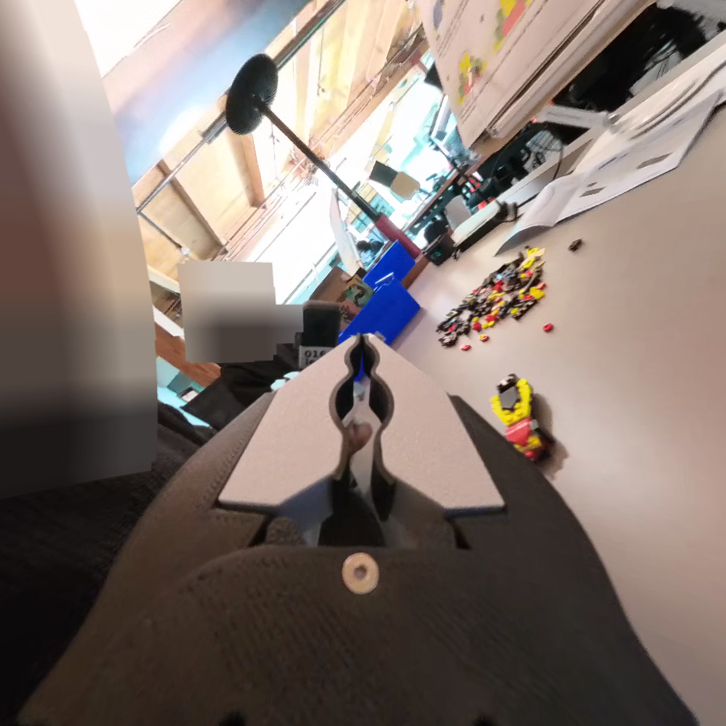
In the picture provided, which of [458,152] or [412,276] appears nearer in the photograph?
[412,276]

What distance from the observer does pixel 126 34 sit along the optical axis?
1.90 meters

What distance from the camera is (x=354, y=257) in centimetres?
146.8

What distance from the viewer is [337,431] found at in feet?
0.27

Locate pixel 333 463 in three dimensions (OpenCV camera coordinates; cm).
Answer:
(-0.7, 2.4, 7.3)

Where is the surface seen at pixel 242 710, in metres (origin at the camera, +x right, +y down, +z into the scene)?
(-0.015, 0.043, 0.037)

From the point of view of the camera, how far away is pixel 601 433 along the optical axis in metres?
0.17

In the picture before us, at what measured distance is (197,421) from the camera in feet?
4.82

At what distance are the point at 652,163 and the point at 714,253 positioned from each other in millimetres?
205

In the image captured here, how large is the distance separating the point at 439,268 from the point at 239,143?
5272 mm

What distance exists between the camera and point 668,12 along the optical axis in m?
1.41

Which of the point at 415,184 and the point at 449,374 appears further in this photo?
the point at 415,184

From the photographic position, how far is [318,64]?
4738 millimetres

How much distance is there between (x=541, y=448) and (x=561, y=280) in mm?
208

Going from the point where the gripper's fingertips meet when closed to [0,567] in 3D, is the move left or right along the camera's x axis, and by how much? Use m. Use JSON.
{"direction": "left", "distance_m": 0.169}

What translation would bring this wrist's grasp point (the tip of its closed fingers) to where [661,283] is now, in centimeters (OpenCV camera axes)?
(20.7, -4.1, 5.8)

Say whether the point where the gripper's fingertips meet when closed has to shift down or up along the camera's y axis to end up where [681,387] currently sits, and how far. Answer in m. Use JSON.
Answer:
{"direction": "down", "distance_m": 0.027}

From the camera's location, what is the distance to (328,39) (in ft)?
14.74

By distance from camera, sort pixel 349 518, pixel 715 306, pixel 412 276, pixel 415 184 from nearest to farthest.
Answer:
pixel 715 306 → pixel 349 518 → pixel 412 276 → pixel 415 184

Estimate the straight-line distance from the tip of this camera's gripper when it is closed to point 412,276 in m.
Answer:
0.95

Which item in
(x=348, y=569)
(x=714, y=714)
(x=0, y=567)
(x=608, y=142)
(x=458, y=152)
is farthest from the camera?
(x=458, y=152)

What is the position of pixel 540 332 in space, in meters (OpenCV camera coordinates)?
(0.165, -0.029, 0.282)

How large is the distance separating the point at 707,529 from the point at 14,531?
312 millimetres

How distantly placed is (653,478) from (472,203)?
339.8 centimetres

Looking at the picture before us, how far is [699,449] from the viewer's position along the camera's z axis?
0.13m

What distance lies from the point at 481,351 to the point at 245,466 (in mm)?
322

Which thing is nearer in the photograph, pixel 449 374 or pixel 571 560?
pixel 571 560
